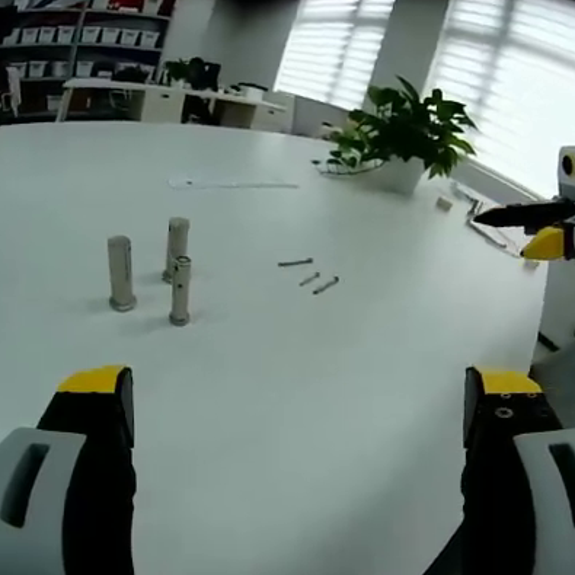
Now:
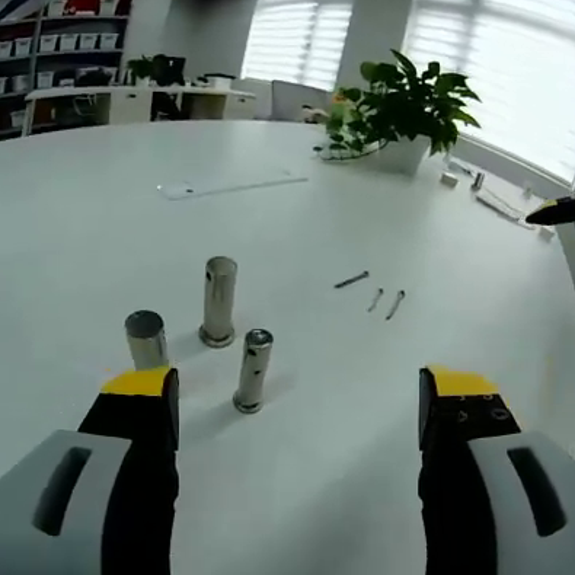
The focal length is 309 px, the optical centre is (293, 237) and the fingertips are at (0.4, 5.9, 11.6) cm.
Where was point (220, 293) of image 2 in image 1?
[176, 245]
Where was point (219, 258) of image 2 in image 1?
[180, 218]
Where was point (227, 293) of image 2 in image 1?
[181, 243]
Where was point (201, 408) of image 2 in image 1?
[142, 317]
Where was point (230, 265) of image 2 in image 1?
[184, 221]
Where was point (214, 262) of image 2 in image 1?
[173, 219]
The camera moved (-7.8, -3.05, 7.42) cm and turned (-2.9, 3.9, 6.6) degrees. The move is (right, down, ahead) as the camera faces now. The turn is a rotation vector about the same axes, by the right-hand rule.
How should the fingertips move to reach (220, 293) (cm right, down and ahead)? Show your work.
Same point in image 1: (176, 245)
Lens distortion: too large to triangulate
Estimated depth ≈ 18.7 cm
Right of the camera = (x − centre x) × depth / focal length = (220 − 293) × 18.7 / 309 = -4.4 cm
Down from the camera = (y − centre y) × depth / focal length = (293 − 237) × 18.7 / 309 = 3.4 cm
Offset = (right, down, depth) − fingertips = (-4.4, 3.4, 18.7) − (0.4, 5.9, 11.6) = (-4.8, -2.5, 7.1) cm
Between the fingers? no
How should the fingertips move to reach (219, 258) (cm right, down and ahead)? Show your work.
Same point in image 1: (180, 218)
Lens distortion: too large to triangulate
Estimated depth ≈ 18.9 cm
Right of the camera = (x − centre x) × depth / focal length = (219 − 293) × 18.9 / 309 = -4.5 cm
Down from the camera = (y − centre y) × depth / focal length = (258 − 237) × 18.9 / 309 = 1.3 cm
Offset = (right, down, depth) − fingertips = (-4.5, 1.3, 18.9) − (0.4, 5.9, 11.6) = (-4.9, -4.6, 7.3) cm
Between the fingers? no
